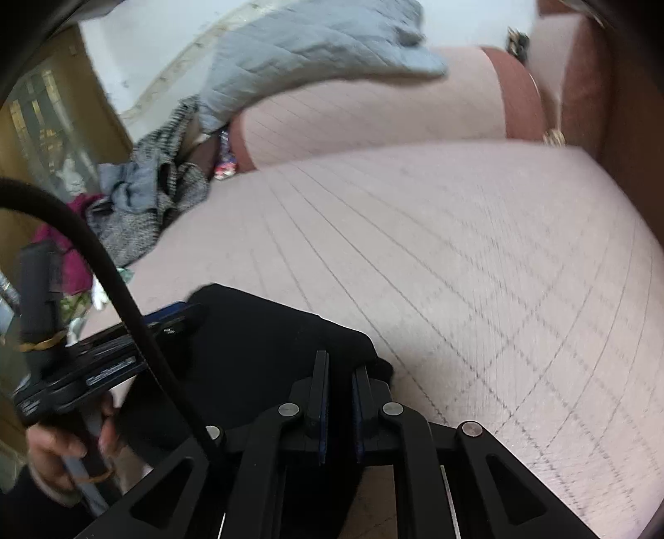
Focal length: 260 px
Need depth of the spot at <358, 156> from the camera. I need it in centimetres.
40.0cm

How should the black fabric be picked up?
Pinch a fold gently and lift slowly.

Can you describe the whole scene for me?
A broad, pale pink surface with a diamond-like line pattern fills most of the view, with a cushioned back edged in reddish brown and a light grey quilted cloth draped over it. Black fabric lies near the gripper's jaws in front, and a hand holds a black device at the left. Behind that is a pile of assorted clothes or fabrics near a brownish door or panel.

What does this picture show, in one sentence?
A gripper reaches toward dark fabric on a pale pink upholstered surface, while a hand at the left holds another black device.

